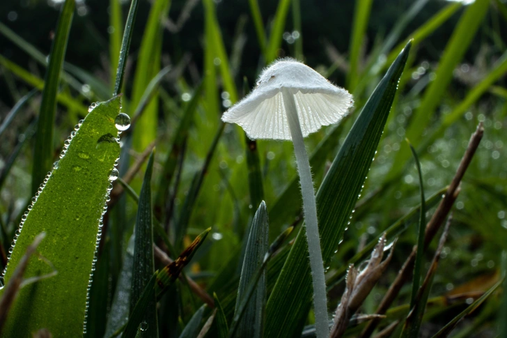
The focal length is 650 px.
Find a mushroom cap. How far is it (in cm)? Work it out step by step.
Pixel: (306, 100)
Endpoints: (223, 116), (348, 92)
Apparent span = sqrt((348 - 223)**2 + (116 - 92)**2) = 127 px
Real span ~ 1.9 cm
Depth = focal length * real span / apparent span = 650 * 1.9 / 127 = 9.7 cm
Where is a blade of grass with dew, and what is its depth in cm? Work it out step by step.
Pixel: (419, 232)
Endpoints: (409, 141), (412, 307)
Apparent span = sqrt((412 - 409)**2 + (307 - 141)**2) = 166 px
Real span ~ 2.7 cm
Depth = focal length * real span / apparent span = 650 * 2.7 / 166 = 10.6 cm
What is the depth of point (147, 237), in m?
0.104
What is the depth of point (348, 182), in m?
0.102
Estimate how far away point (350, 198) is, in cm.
10.2
